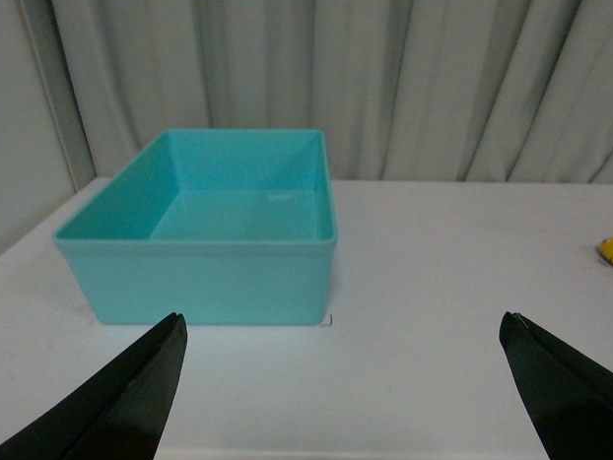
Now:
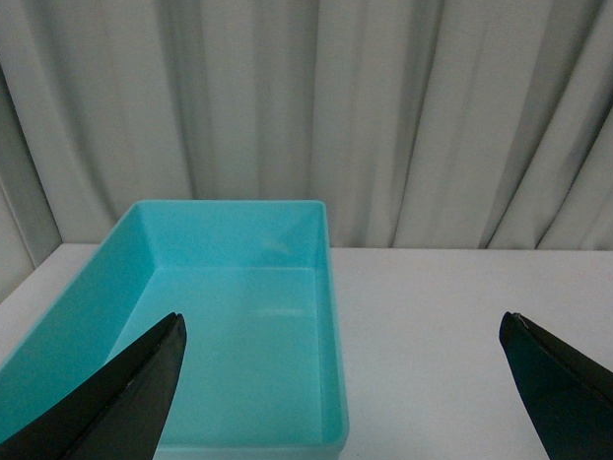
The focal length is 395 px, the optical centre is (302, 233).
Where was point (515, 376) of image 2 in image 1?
on the gripper
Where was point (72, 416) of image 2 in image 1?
on the gripper
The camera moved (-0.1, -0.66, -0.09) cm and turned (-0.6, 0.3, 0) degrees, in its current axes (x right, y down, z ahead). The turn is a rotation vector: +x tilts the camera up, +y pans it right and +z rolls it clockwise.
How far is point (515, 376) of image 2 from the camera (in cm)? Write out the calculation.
Match in image 1: it moves with the camera, so can't triangulate
Estimated depth ≈ 9.5 cm
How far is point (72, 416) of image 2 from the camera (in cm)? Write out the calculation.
Match in image 1: it moves with the camera, so can't triangulate
Estimated depth ≈ 6.5 cm
